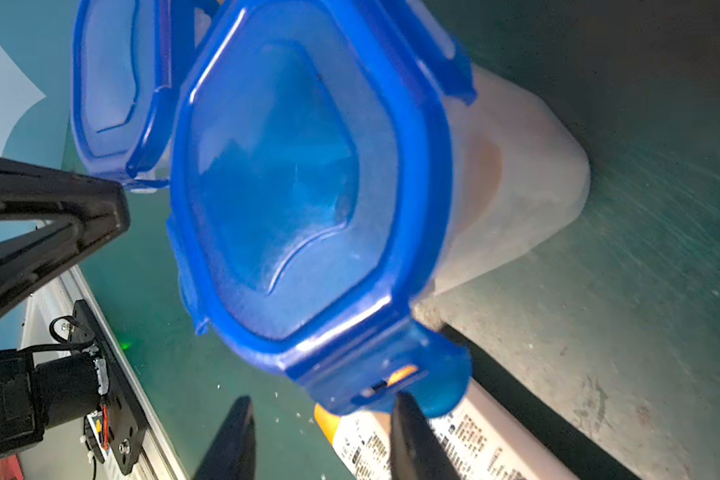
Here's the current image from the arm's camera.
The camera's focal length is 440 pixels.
Current distance from fingertips to the blue lid seen at (314, 140)?
(a) 9.6 centimetres (b) 2.1 centimetres (c) 5.8 centimetres (d) 3.4 centimetres
=> (c)
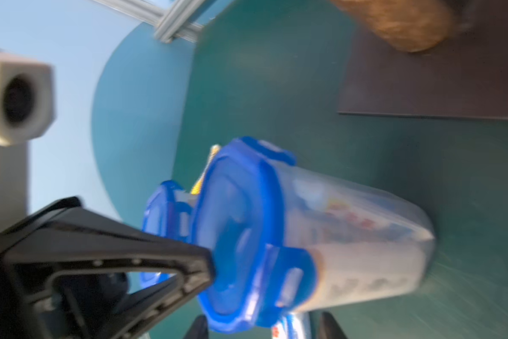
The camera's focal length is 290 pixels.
Current distance from fingertips to the blue lid seen at (237, 226)?
(a) 5.1 centimetres (b) 3.6 centimetres
=> (a)
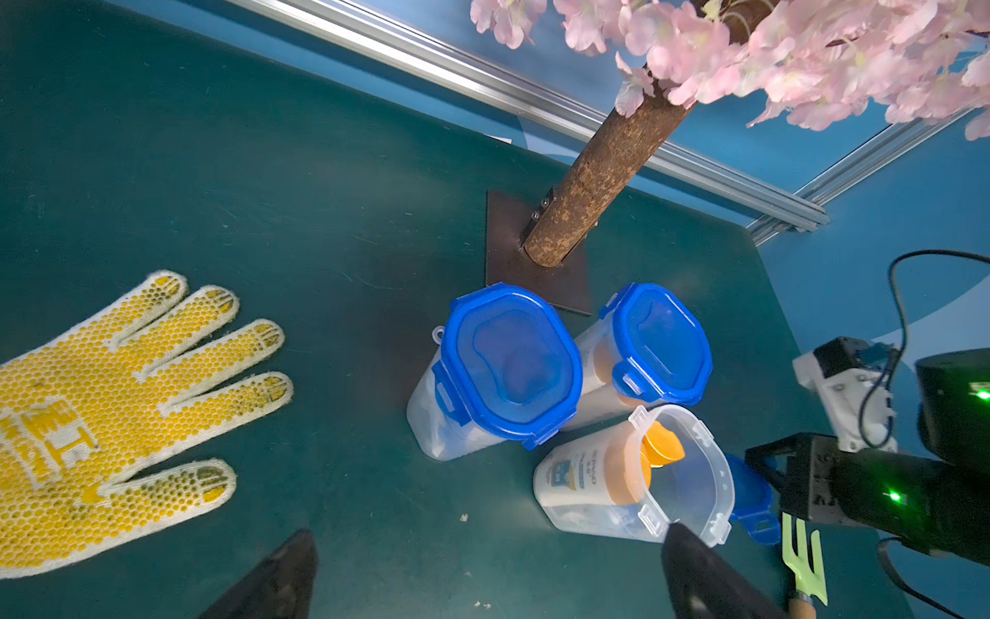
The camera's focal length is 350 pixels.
Current distance from fingertips to the blue lid seen at (507, 370)?
(a) 4.9 centimetres (b) 10.5 centimetres
=> (b)
